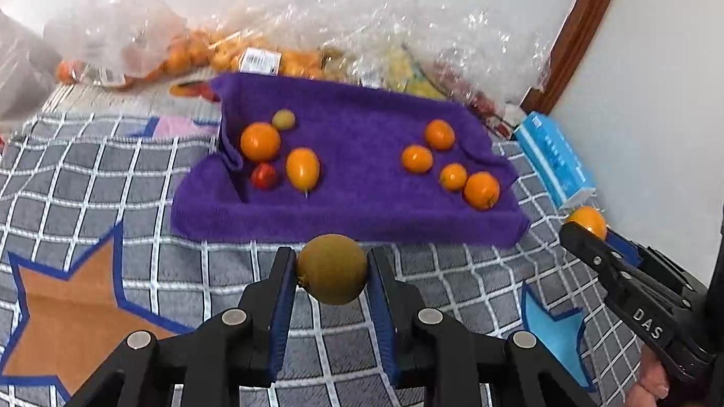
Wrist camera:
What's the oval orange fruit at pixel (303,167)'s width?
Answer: 3.2 cm
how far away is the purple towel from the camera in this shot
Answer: 38.4 cm
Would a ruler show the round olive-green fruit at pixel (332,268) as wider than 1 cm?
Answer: yes
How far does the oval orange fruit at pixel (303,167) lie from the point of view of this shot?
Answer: 29.4 cm
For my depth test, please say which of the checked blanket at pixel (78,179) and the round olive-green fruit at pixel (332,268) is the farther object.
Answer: the checked blanket
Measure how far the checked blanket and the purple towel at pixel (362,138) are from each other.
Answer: 32.5 cm
